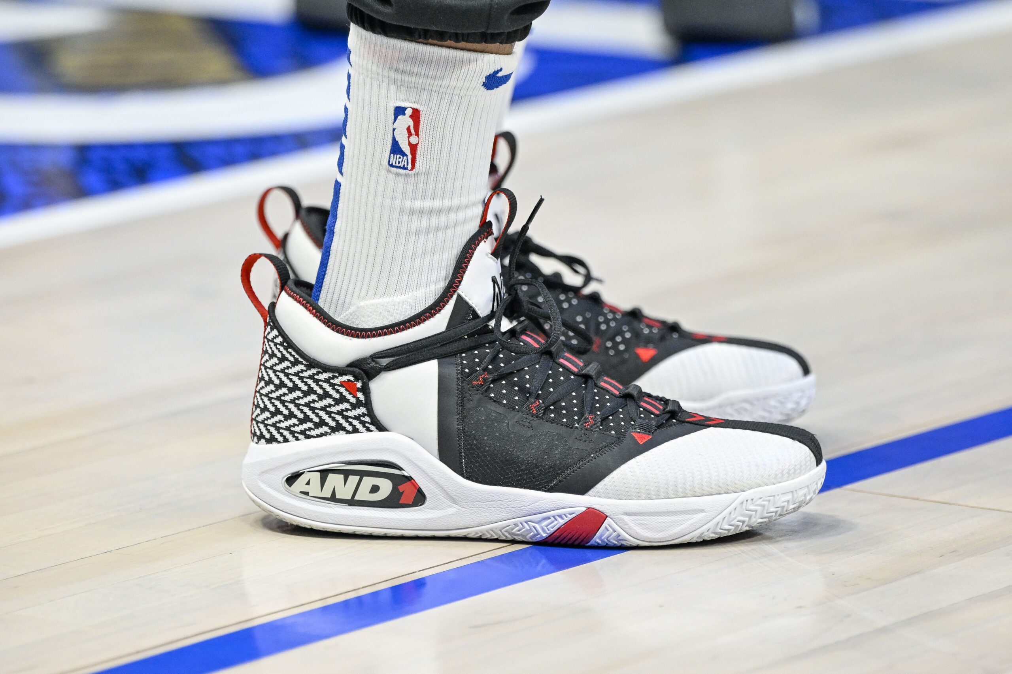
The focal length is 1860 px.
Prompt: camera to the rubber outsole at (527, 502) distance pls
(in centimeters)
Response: The camera is 103.4 centimeters from the rubber outsole at (527, 502).

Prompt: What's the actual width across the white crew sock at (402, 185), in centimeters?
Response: Approximately 8.3 centimeters.

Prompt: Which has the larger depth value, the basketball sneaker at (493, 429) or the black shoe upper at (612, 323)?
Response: Probably the black shoe upper.

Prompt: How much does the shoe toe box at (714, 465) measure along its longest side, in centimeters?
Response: around 13.0 centimeters

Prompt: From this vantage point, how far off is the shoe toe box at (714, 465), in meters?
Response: It's about 1.024 meters away.

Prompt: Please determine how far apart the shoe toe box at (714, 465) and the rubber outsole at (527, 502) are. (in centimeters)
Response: roughly 10.6 centimeters

